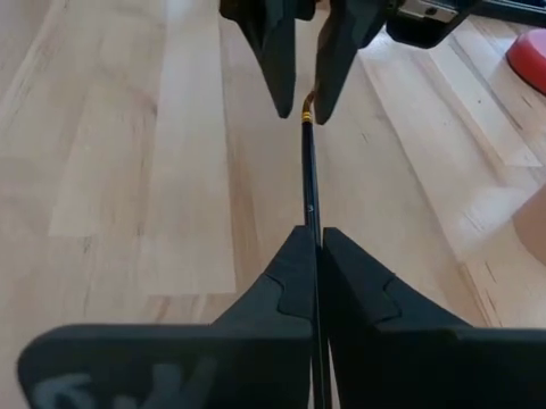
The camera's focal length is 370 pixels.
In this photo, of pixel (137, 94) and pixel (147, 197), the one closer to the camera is pixel (147, 197).
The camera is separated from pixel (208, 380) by 34 mm.
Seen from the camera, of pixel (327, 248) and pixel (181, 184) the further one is pixel (181, 184).
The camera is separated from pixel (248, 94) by 290 mm.
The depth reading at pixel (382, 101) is 323 mm.
